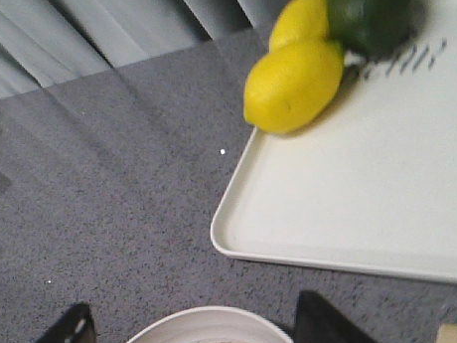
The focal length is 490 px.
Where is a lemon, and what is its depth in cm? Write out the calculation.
Pixel: (294, 80)
Endpoints: (245, 85), (338, 85)
Apparent span = 338 - 245 = 93 px
Actual span ~ 7.5 cm
Distance from the camera = focal length * actual span / apparent span = 490 * 7.5 / 93 = 39.5 cm
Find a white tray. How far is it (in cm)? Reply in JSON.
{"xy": [393, 186], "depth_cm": 33.3}
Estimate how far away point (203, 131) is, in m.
0.516
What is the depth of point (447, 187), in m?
0.309
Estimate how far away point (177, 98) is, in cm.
59.5
